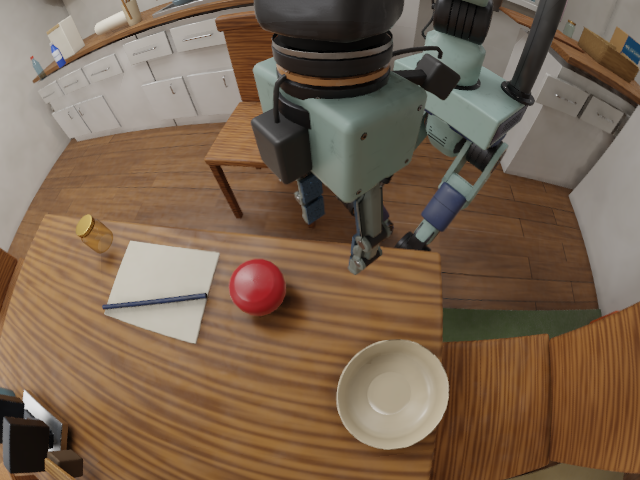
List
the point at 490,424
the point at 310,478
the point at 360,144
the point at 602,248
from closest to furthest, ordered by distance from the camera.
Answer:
the point at 360,144
the point at 310,478
the point at 490,424
the point at 602,248

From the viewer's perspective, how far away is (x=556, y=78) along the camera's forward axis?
2.805 feet

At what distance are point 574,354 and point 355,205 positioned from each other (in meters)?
0.808

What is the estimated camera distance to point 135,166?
5.738ft

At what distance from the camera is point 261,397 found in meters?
0.413

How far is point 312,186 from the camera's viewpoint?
27.7cm

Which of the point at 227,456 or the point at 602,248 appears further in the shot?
the point at 602,248

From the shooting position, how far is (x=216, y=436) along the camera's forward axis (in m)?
0.376

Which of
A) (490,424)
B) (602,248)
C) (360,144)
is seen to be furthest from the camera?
(602,248)

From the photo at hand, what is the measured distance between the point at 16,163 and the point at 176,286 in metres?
2.940

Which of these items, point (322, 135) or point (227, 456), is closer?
point (322, 135)

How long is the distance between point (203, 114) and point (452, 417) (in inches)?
87.41

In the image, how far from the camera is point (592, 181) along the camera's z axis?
1.180m

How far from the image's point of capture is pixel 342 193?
156 mm

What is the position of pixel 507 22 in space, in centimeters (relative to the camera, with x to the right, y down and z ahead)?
(156.4, -181.4, 144.5)

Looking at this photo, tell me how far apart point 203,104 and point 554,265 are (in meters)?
2.519

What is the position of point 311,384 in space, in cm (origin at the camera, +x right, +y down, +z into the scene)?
(-1.4, 24.0, 42.2)

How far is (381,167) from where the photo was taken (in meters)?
0.154

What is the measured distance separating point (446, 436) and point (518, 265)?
1.086 metres

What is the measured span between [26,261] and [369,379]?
3.579ft

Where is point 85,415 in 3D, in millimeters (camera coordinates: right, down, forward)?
(-514, 384, 369)

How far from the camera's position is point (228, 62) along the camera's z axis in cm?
143.3

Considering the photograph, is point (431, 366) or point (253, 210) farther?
point (253, 210)
